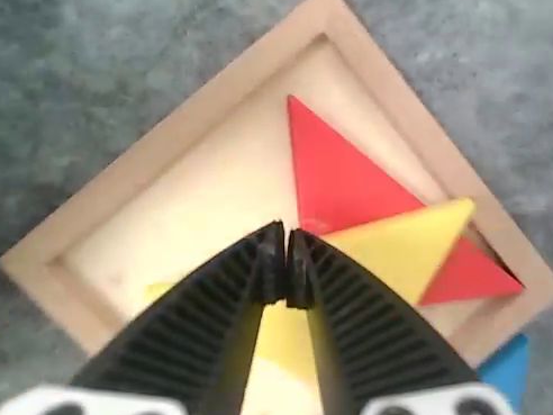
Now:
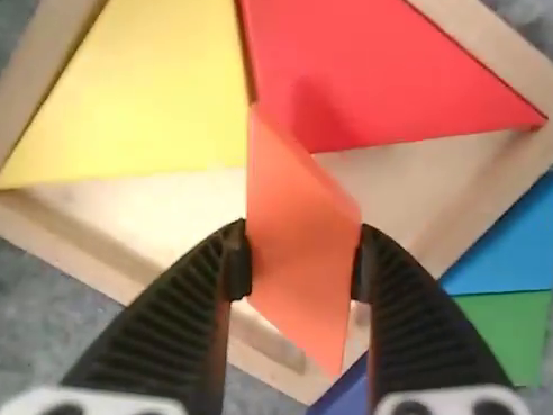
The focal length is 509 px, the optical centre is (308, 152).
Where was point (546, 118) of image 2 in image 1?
[524, 287]
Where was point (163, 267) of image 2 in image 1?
hidden
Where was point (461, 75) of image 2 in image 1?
[470, 243]
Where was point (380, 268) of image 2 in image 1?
on the gripper
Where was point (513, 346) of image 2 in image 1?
out of view
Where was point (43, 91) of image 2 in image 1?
[137, 186]
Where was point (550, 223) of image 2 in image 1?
[514, 377]
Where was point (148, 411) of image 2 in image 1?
on the gripper
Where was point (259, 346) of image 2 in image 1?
out of view
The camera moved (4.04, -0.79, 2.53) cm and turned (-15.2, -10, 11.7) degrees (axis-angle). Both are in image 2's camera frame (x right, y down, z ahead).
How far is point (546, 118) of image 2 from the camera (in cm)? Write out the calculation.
Match in image 1: (524, 287)
Lens distortion: small
With the camera's turn undone = (524, 287) rotated by (15.2, 10, -11.7) degrees = (643, 97)
Parallax in x = 643 - 546 = 97 px
Pixels from centre = 643 - 308 = 335 px
Depth = (focal length · move right - pixels from centre · move ahead) / parallax = (509 · 4.04 - 335 · 2.53) / 97 = (2056.36 - 847.55) / 97 = 1208.81 / 97 = 12.5 cm
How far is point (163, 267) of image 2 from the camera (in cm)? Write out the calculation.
Match in image 1: hidden, so can't triangulate
Estimated depth ≈ 14.8 cm
